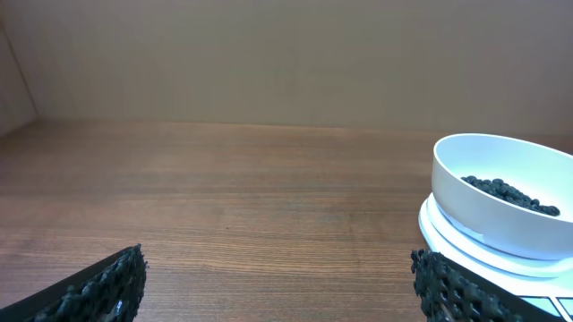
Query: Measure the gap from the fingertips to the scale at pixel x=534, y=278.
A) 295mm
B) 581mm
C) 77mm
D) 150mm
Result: A) 295mm
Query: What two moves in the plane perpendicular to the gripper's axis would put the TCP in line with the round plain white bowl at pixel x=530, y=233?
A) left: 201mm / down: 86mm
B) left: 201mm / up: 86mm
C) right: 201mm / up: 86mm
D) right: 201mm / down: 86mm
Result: D) right: 201mm / down: 86mm
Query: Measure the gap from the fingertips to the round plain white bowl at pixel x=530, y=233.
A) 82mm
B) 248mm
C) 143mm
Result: B) 248mm
